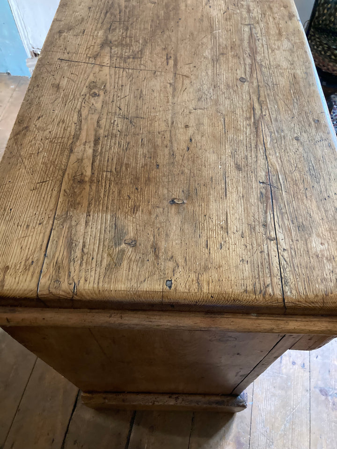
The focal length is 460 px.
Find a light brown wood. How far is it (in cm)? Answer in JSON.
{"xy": [166, 402], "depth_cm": 131.8}
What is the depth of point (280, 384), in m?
1.439
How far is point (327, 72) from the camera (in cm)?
177.5
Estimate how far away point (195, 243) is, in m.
0.832
